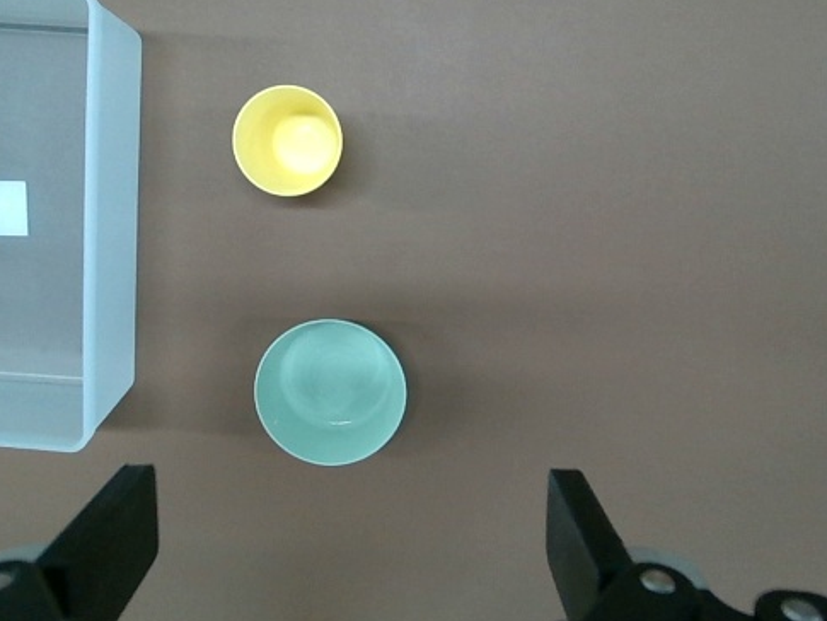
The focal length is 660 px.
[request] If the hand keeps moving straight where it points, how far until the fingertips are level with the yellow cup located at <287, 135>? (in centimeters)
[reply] 38.7 centimeters
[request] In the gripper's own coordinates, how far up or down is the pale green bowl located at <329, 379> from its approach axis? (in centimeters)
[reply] down 10.2 centimeters
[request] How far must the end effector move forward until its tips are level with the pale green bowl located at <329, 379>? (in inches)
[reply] 15.7 inches
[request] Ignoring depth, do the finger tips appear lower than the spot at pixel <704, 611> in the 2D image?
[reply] no
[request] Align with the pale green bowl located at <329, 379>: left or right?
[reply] left
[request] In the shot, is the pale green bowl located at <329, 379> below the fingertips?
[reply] no
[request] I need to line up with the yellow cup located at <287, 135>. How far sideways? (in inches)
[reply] left 3.2 inches
